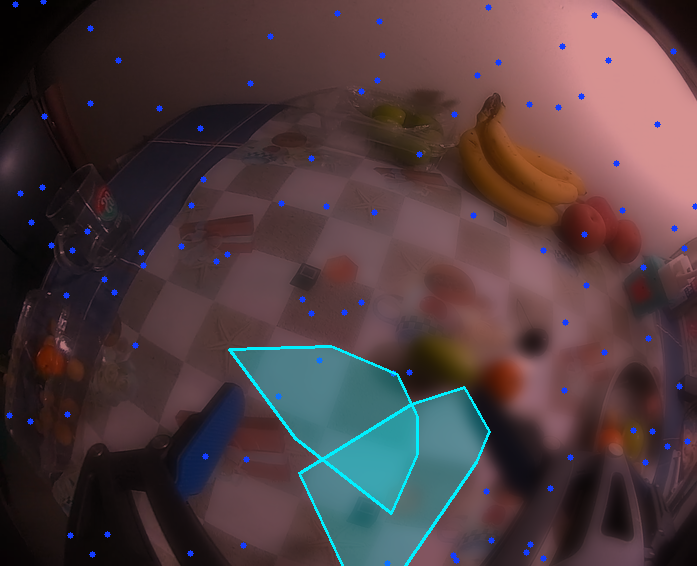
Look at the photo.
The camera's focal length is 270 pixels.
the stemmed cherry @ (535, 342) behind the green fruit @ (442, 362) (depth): 27 mm.
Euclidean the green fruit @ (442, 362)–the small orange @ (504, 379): 58 mm.
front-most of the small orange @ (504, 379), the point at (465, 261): The small orange @ (504, 379).
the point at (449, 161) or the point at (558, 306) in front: The point at (558, 306).
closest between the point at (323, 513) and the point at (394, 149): The point at (323, 513).
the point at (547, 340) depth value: 207 mm.
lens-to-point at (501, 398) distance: 182 mm.
